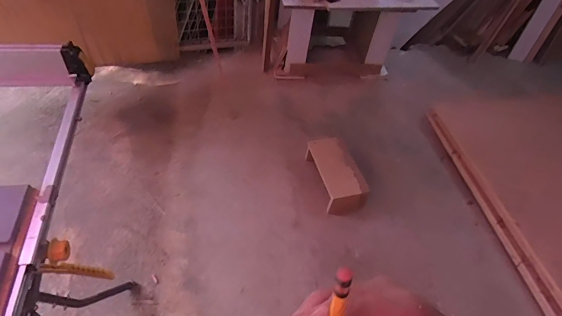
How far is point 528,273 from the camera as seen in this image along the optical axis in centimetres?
159.8

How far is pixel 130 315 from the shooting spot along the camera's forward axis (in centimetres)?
146.4

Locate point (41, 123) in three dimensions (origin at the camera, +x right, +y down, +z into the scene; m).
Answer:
(-1.401, -0.204, 2.118)

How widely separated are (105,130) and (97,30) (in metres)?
0.590

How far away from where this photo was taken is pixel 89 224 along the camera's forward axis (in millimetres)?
1639

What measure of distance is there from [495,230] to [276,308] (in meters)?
1.085

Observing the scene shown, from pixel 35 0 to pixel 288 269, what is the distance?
1920 millimetres

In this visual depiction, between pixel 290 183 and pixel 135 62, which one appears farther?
pixel 135 62

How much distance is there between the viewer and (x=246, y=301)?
152.2cm

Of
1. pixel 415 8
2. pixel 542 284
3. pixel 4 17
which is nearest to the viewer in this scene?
pixel 542 284

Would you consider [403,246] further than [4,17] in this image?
No

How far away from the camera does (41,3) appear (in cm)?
193.9

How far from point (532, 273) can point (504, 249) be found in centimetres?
13.6

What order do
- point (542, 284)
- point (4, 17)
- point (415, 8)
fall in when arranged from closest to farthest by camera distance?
point (542, 284), point (4, 17), point (415, 8)

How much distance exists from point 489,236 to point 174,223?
1478mm

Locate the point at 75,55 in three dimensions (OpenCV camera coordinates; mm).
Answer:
(-581, -291, 1023)

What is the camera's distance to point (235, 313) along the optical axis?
1475 mm

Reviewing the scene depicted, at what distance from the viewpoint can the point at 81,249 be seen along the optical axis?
157.0cm

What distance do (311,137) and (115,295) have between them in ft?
4.107

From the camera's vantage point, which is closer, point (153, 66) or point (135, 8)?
point (135, 8)

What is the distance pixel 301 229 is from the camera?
5.698 feet

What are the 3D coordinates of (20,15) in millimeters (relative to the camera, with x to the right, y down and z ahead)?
(-1395, -767, 1939)

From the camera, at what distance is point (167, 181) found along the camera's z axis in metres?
1.910
